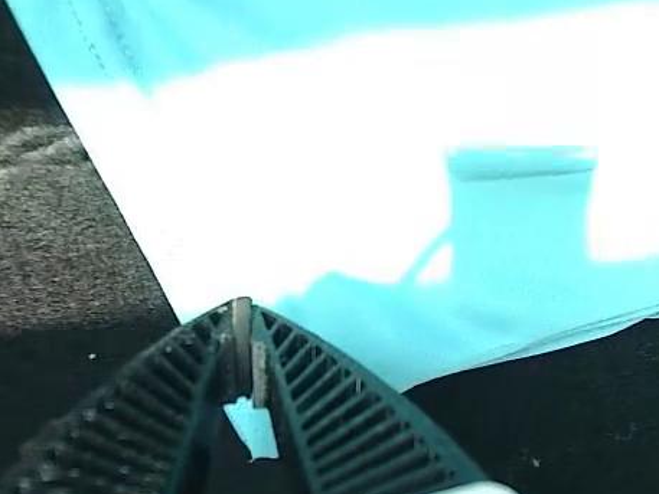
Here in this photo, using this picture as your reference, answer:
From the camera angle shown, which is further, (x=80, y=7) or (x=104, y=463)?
(x=80, y=7)

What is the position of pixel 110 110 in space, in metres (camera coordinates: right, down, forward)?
(-0.055, -0.034, 0.161)

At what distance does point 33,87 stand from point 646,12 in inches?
5.88

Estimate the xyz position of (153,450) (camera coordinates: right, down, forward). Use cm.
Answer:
(-2.4, 2.8, 9.1)

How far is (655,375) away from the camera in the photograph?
211mm

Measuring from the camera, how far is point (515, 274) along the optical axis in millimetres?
184

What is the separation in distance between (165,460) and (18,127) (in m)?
0.108

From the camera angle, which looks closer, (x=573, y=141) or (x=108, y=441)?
(x=108, y=441)

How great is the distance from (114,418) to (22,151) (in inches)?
3.78

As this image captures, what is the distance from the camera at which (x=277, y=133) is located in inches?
6.56

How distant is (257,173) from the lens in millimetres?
171

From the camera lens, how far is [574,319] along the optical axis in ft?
0.625

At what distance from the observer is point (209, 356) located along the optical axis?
0.375 ft

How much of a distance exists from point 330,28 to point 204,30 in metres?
0.030

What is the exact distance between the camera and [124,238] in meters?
0.176

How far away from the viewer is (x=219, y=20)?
0.154 metres

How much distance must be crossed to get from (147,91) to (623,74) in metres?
0.119

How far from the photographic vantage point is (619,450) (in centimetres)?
22.2

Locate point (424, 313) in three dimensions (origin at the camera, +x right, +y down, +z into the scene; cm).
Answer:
(2.6, 1.8, 18.4)

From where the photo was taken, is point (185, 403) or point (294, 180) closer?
point (185, 403)

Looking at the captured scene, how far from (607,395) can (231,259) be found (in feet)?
0.416
